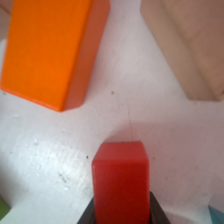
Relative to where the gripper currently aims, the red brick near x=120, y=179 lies three millimetres to the left and thirty-six millimetres up.
